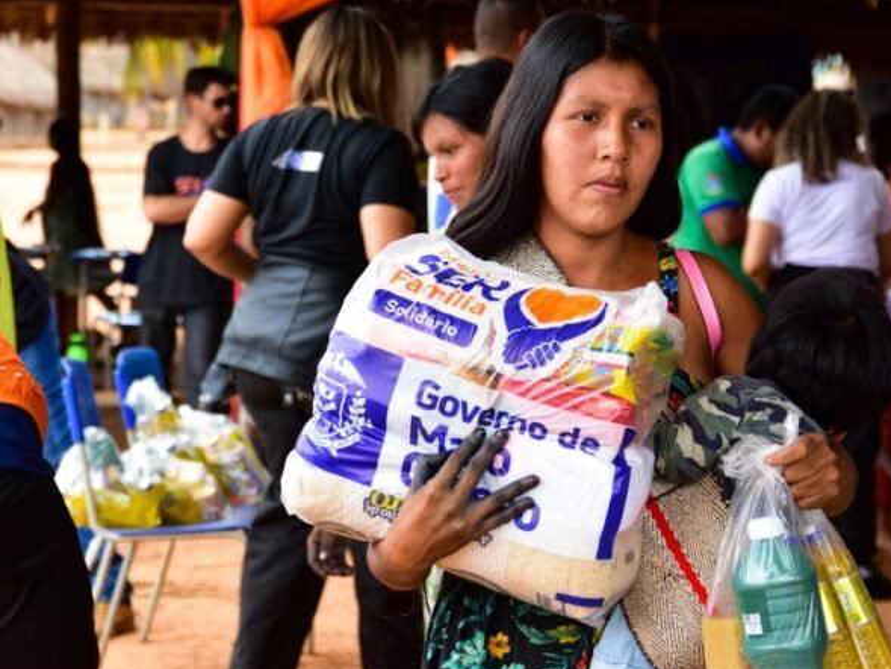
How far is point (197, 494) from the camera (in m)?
5.21
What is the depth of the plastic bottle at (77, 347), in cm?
667.6
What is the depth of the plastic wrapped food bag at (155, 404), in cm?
537.1
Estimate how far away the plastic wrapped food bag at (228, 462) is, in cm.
536.7
